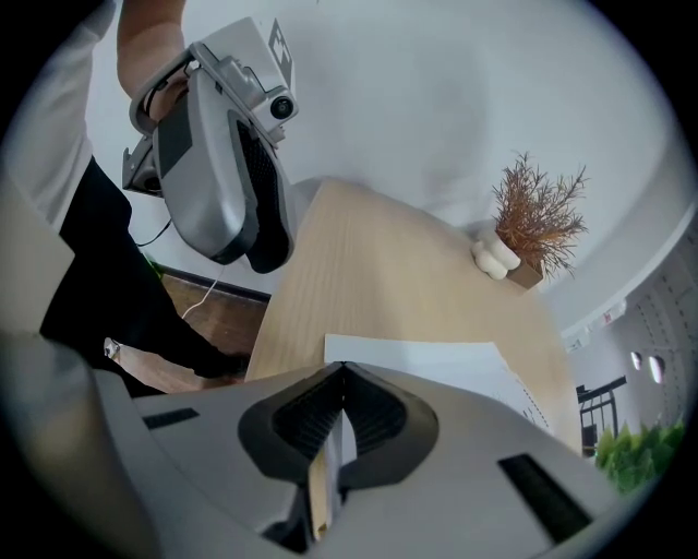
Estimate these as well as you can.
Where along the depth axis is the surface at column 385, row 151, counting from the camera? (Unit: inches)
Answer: 12.8 in
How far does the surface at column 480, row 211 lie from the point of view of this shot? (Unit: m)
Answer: 0.414 m
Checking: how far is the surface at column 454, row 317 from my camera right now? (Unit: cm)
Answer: 21.0 cm
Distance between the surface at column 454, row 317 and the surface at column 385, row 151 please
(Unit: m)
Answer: 0.379 m
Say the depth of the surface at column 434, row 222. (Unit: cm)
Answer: 41.2 cm
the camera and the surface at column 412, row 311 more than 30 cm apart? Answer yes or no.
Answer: No
